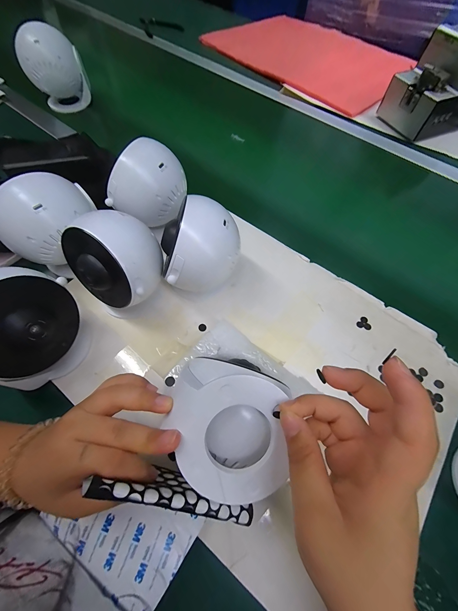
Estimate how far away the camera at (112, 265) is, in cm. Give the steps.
Endpoints: (63, 254), (163, 254)
Actual size ≈ 11.7 cm
Size in the image = 163 - 63 = 100 px
Focal length ≈ 250 px
Distance = focal length × actual size / size in the image = 250 × 11.7 / 100 = 29.2 cm
